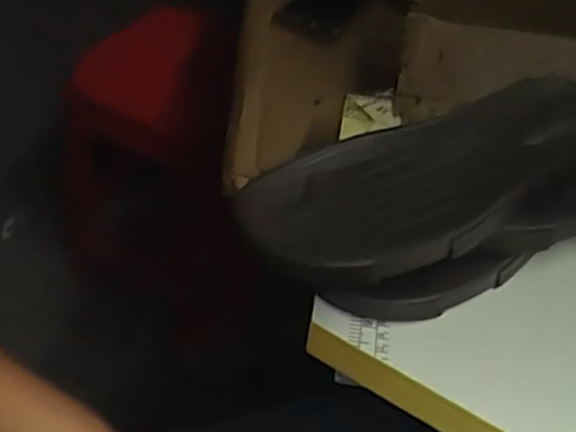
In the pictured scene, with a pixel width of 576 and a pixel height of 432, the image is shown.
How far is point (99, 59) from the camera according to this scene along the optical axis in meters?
1.19

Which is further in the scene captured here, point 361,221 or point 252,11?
point 252,11

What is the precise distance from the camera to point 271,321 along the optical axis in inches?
54.17

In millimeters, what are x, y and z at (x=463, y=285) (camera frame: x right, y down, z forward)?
(116, 46, 439)

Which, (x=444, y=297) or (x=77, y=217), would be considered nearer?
(x=444, y=297)

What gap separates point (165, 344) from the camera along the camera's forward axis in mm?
1485

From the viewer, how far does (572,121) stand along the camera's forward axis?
0.48 meters

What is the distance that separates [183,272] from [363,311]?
3.234 ft

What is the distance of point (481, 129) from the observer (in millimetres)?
455

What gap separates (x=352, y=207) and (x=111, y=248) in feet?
3.55

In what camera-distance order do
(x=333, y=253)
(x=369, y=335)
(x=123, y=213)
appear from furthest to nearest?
(x=123, y=213), (x=369, y=335), (x=333, y=253)

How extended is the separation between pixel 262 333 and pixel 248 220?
105.0 cm

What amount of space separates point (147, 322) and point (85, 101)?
53.6cm

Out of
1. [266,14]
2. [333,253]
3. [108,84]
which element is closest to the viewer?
[333,253]

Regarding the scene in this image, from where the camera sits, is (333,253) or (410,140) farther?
(410,140)

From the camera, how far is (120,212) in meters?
1.36

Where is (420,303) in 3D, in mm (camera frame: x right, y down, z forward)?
(87, 57, 435)

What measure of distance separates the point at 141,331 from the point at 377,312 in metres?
1.13

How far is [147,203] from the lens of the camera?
1.32 m

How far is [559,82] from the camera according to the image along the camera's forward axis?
0.51m

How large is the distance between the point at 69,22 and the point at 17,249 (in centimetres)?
51.5

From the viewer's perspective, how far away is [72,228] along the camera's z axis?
140.9 cm

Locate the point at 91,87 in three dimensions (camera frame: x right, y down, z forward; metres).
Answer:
(-0.337, -0.220, 1.159)
